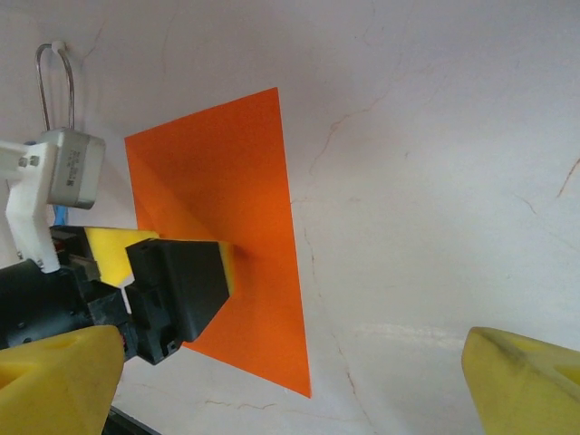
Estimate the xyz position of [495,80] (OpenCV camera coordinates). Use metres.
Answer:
(0.081, -0.054, 0.138)

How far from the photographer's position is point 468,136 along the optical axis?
0.482 ft

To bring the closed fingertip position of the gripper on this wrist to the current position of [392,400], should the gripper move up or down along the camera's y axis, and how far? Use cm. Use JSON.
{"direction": "down", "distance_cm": 6.5}

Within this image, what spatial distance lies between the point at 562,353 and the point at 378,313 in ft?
0.38

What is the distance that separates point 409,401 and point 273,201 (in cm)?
13.5

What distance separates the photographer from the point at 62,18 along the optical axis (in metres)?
0.38

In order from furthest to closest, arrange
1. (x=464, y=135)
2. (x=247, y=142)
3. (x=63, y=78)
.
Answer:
1. (x=63, y=78)
2. (x=247, y=142)
3. (x=464, y=135)

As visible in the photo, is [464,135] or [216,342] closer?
[464,135]

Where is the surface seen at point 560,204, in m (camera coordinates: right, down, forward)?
(0.101, -0.005, 0.131)

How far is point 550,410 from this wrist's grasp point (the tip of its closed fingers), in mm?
55

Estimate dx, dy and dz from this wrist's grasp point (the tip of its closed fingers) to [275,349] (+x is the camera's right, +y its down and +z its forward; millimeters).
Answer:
(-10, 57, 152)

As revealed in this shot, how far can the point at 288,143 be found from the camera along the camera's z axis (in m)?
0.21

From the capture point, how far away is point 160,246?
7.37 inches

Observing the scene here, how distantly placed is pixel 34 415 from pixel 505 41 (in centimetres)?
17.9

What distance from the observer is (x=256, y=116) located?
8.70 inches

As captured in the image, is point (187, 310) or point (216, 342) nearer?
point (187, 310)

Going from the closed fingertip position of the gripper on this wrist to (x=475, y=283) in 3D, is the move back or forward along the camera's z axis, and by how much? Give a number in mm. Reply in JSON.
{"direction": "forward", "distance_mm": 61}

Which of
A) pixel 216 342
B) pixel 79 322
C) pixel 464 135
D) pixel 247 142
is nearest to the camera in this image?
pixel 464 135

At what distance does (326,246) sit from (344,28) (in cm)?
11.3

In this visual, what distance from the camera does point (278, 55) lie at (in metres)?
0.20

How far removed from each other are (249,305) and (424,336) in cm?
12.5

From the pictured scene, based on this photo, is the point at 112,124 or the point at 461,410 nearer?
the point at 461,410

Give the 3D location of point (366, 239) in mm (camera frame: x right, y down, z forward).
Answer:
(41, 12, 186)

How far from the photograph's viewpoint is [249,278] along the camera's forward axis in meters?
0.25

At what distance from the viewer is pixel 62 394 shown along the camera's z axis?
7.2 cm

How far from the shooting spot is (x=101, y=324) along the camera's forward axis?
18.3 centimetres

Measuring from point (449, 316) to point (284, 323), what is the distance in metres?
0.11
